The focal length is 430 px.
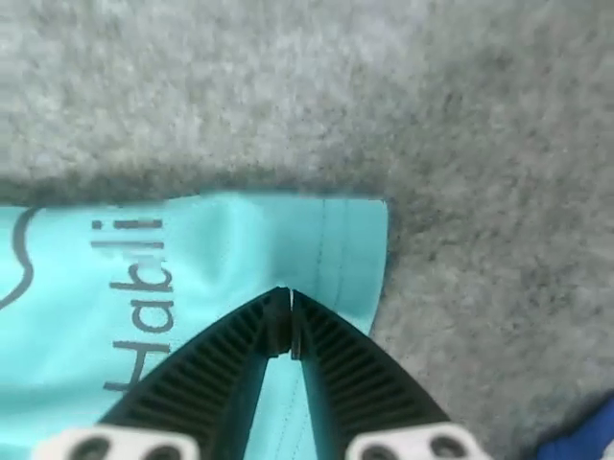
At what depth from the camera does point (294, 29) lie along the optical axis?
11.8 centimetres

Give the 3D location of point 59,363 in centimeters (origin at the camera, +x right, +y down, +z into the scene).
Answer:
(-8.2, 4.2, 13.8)

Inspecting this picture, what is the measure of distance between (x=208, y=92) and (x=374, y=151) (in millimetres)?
51

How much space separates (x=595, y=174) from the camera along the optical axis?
131 mm

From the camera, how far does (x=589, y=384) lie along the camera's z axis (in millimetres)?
153

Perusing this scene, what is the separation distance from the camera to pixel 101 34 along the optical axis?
4.63 inches

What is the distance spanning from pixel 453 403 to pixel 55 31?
17.1cm

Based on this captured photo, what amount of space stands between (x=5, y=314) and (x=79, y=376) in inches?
1.14

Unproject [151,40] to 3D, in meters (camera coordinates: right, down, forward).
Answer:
(-0.045, -0.052, 0.118)

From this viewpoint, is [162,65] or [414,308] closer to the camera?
[162,65]

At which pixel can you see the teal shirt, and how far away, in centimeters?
(221,260), 12.8 centimeters

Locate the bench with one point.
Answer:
(480,144)

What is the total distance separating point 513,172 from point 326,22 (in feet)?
0.228

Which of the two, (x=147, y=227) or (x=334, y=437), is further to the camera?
(x=147, y=227)

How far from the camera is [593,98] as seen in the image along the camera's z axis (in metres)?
0.124

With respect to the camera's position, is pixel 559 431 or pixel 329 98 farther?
pixel 559 431

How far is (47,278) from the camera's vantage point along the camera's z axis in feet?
0.421

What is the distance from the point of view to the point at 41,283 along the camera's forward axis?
129 millimetres

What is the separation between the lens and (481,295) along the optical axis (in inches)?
5.57
